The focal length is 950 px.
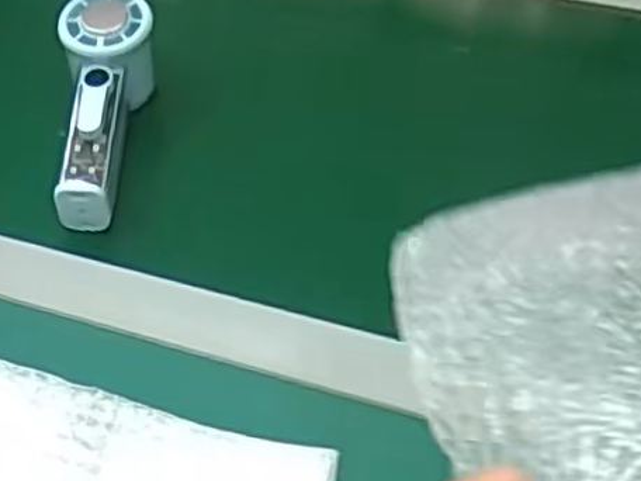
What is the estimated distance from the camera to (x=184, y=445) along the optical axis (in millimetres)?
413

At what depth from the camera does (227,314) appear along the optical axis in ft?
1.75

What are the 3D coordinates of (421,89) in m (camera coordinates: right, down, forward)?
(0.081, -0.127, 0.857)

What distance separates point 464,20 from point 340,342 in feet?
1.31

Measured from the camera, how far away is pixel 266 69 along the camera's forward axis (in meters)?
0.81

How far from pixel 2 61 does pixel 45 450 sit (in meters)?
0.40

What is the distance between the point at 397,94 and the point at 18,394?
20.35 inches

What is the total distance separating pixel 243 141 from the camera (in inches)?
32.55

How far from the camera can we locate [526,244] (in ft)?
1.23

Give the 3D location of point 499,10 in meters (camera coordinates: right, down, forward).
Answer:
(0.139, -0.184, 0.832)

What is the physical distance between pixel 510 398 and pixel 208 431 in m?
0.14

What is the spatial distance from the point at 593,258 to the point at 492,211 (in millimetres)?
50

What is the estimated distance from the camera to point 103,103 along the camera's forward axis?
1.815ft

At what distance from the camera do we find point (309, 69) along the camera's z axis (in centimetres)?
82.3

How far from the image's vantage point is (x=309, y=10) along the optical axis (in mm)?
798

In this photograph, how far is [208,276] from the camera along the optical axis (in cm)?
85.5

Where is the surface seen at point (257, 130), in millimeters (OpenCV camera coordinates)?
(-55, -94, 826)
